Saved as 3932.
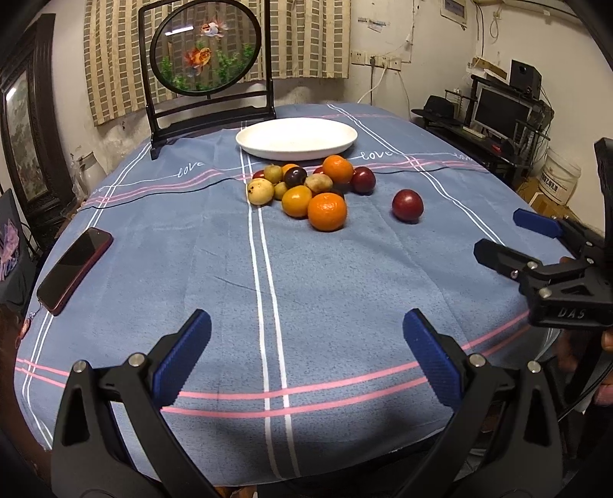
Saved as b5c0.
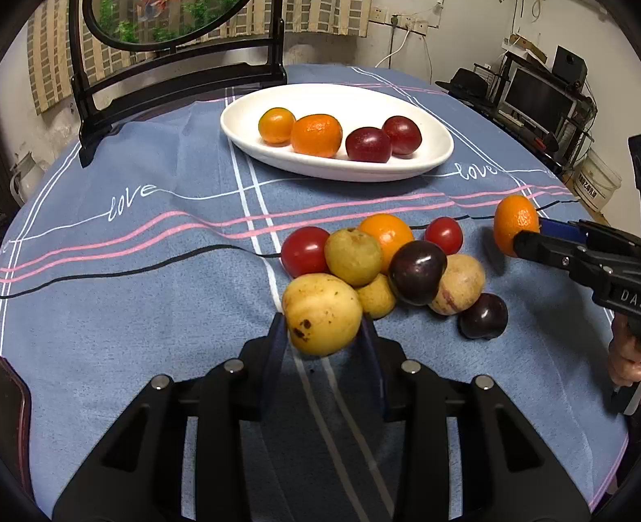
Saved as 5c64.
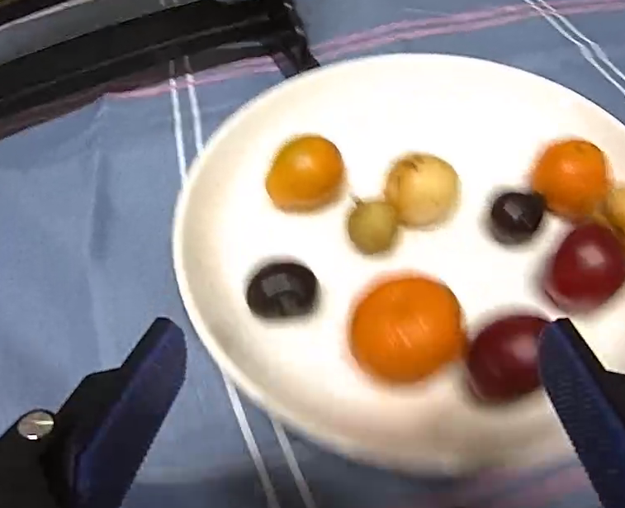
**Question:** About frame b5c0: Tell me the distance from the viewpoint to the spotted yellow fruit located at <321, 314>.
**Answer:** 10.1 cm.

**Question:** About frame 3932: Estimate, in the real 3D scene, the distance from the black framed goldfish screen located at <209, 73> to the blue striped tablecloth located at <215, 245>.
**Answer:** 52.0 cm.

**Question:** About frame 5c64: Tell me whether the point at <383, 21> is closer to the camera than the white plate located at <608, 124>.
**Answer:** No.

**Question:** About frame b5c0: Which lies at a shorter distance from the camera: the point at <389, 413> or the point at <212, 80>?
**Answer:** The point at <389, 413>.

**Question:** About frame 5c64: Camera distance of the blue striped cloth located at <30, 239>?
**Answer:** 26.6 cm.

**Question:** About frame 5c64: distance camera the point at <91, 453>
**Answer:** 7.6 cm.

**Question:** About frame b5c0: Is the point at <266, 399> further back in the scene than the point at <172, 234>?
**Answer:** No.

